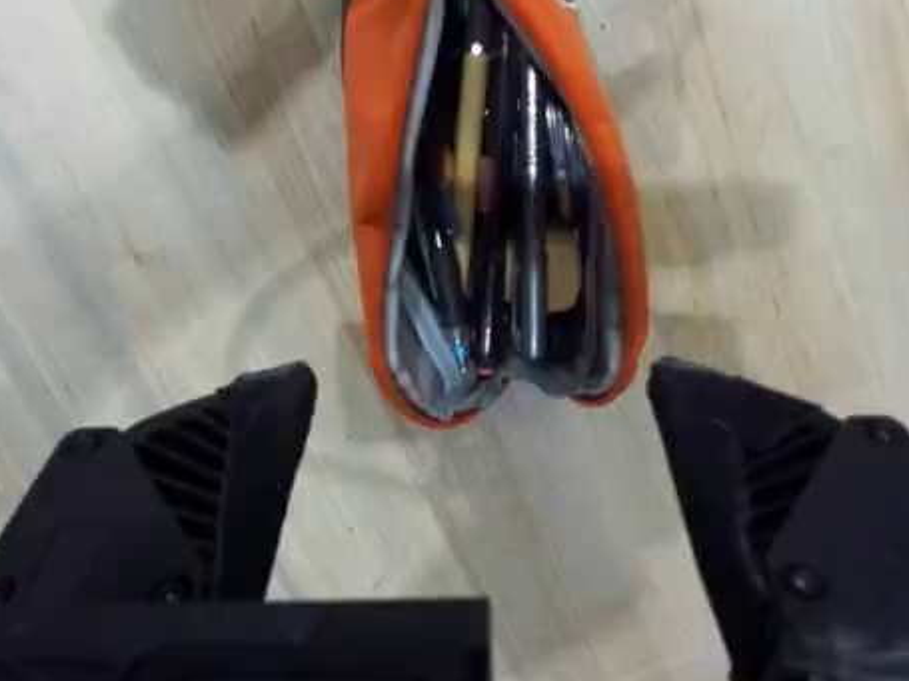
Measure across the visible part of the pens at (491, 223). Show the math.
Physical size ≈ 13.7 cm
Endpoints: (486, 374), (499, 27)
Apparent size = √((499 − 486)² + (374 − 27)²) = 347 px
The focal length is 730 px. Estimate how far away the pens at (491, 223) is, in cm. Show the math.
Depth = focal length × physical size ÷ apparent size = 730 × 13.7 ÷ 347 = 28.8 cm
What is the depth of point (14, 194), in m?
0.335
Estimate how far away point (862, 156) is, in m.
0.330
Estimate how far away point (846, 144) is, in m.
0.329
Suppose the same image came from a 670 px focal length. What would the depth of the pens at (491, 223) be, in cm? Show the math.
Depth = focal length × physical size ÷ apparent size = 670 × 13.7 ÷ 347 = 26.5 cm
